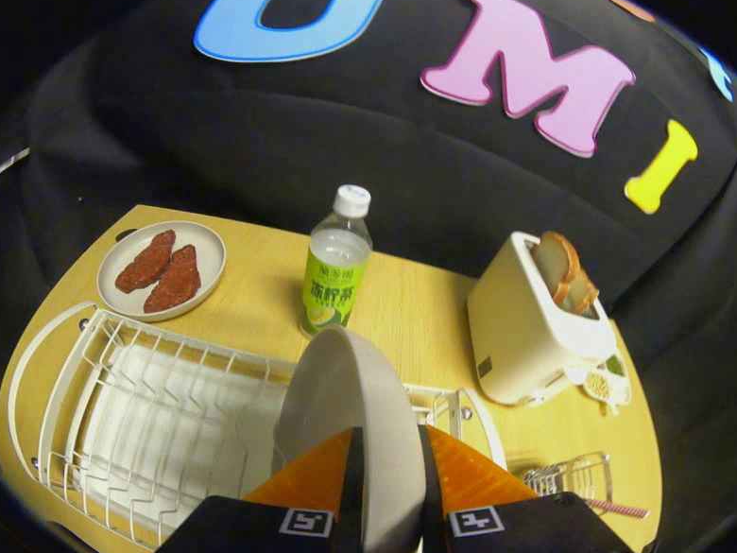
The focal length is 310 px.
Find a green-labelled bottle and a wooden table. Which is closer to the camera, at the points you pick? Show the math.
Green-labelled bottle: pixel (336, 263), depth ~ 26.1 cm
Wooden table: pixel (415, 309), depth ~ 44.2 cm
Compare the depths: 26.1 < 44.2
Closer: green-labelled bottle
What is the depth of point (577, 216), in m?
0.55
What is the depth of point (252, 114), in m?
0.35
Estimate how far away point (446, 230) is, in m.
0.57
